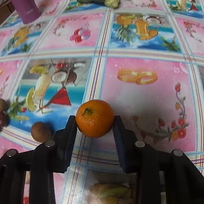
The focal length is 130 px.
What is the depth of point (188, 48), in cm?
17.4
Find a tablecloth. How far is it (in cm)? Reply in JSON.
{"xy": [138, 49], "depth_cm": 18.9}
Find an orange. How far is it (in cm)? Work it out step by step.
Pixel: (94, 121)
Endpoints: (86, 101), (103, 135)
Apparent size = sqrt((103 - 86)^2 + (135 - 101)^2) = 38 px
Real size: about 3.4 cm
Depth = focal length * real size / apparent size = 130 * 3.4 / 38 = 11.6 cm
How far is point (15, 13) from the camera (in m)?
0.42
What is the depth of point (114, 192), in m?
0.10
